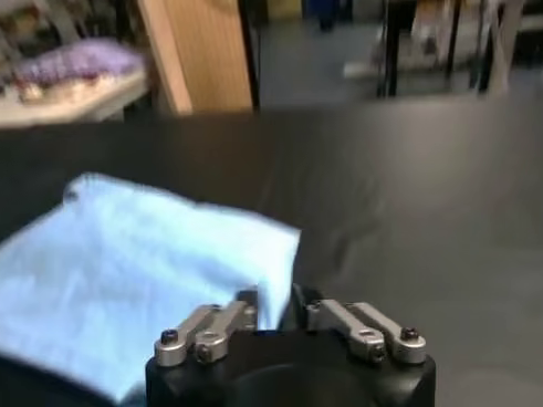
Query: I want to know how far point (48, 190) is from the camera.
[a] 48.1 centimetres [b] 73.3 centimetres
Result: [a]
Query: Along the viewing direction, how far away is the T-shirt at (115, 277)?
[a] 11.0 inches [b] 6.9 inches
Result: [a]
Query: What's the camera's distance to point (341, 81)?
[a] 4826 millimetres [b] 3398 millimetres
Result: [b]
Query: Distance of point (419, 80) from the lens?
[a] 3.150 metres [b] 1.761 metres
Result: [a]
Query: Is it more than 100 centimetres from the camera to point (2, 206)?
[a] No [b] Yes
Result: [a]
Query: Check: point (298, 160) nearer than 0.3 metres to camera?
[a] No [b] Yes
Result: [a]
